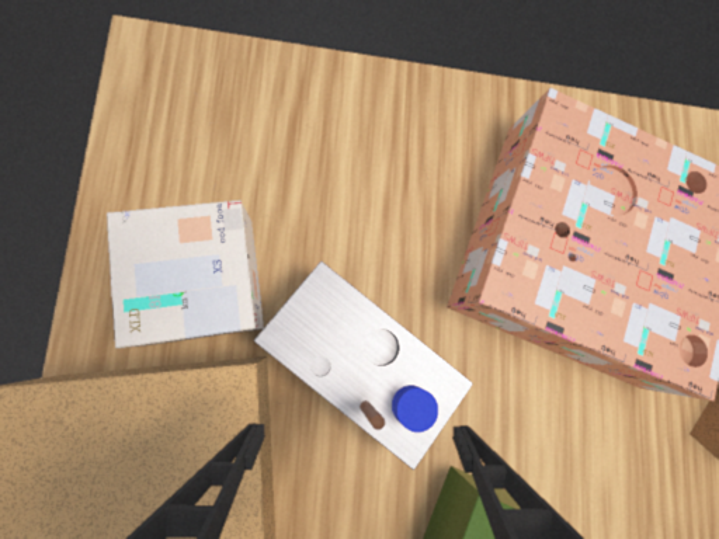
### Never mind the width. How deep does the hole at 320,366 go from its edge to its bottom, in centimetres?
0.4

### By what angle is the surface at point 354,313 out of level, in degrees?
0

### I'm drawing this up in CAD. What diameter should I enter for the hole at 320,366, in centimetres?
1.1

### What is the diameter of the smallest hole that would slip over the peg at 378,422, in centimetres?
0.7

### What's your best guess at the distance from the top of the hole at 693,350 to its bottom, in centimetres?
1.0

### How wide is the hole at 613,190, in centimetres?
3.3

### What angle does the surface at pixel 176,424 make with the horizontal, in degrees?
0

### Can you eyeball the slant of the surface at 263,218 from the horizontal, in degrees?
0

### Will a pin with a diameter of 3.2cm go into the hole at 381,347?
No.

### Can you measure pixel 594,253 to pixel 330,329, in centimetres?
16.7

